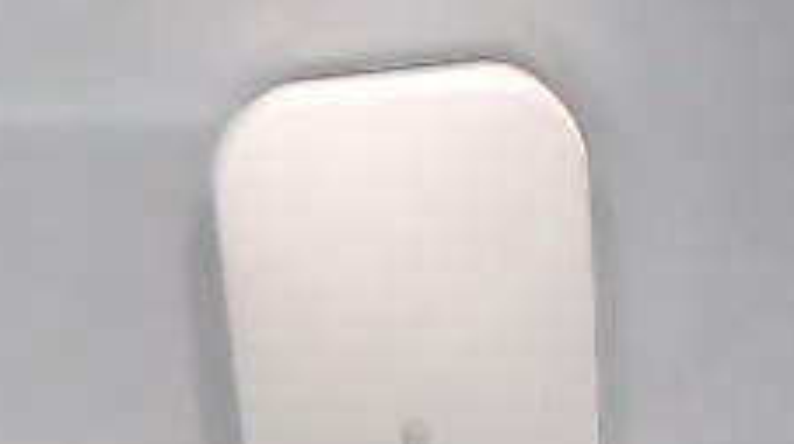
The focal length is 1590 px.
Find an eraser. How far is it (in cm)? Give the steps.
Location: (417, 410)
Opposite edges: (238, 426), (598, 405)
Size in the image = √((598 - 238)² + (426 - 405)²) = 361 px
Actual size ≈ 6.6 cm
Depth = focal length × actual size / size in the image = 1590 × 6.6 / 361 = 29.1 cm
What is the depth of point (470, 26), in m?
0.28
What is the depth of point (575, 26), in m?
0.27
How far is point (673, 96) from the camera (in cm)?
27.6
